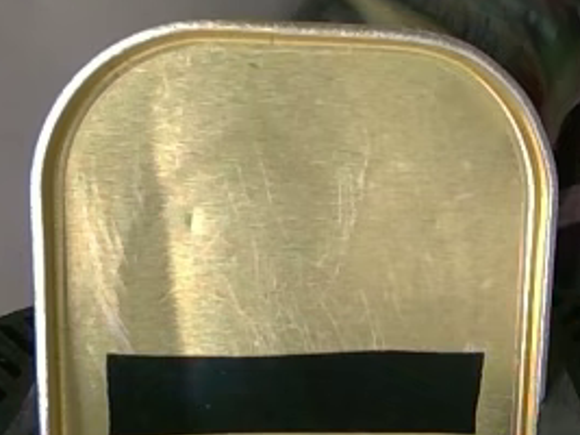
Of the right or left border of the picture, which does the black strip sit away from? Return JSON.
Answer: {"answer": "right"}
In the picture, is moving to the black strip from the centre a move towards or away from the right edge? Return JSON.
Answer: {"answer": "away from"}
